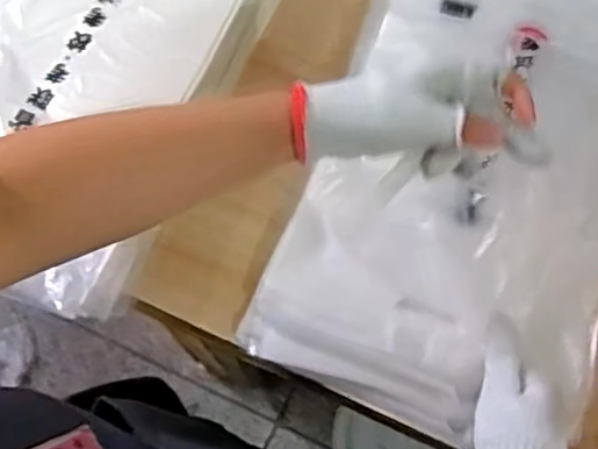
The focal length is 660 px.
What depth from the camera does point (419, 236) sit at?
0.60 meters

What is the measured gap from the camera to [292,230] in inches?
24.48

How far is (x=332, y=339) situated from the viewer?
1.917ft

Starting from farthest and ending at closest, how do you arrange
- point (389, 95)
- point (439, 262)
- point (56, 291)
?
point (439, 262) > point (56, 291) > point (389, 95)

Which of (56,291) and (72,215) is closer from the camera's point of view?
(72,215)

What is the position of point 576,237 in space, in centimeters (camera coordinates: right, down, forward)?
(25.4, 1.2, 58.2)

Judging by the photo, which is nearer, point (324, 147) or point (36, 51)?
point (324, 147)

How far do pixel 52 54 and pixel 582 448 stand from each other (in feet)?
1.94

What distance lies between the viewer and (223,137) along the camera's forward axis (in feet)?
1.37

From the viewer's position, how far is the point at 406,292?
588mm

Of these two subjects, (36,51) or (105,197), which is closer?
(105,197)

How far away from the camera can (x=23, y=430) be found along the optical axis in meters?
0.30

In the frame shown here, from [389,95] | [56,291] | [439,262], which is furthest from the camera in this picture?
[439,262]

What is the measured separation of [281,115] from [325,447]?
3.478 ft

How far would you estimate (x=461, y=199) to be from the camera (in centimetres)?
60.8

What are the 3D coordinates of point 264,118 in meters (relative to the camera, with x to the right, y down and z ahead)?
(-0.021, -0.067, 0.417)

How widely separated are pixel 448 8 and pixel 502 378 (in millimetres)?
451

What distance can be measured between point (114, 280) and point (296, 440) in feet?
2.92

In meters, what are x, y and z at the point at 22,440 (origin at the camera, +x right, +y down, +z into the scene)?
(-0.116, 0.091, 0.295)

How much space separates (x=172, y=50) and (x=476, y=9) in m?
0.34

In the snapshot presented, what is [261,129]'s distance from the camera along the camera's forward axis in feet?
1.37

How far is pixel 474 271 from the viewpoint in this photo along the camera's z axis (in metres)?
0.58

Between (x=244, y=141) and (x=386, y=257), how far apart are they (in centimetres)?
23.1
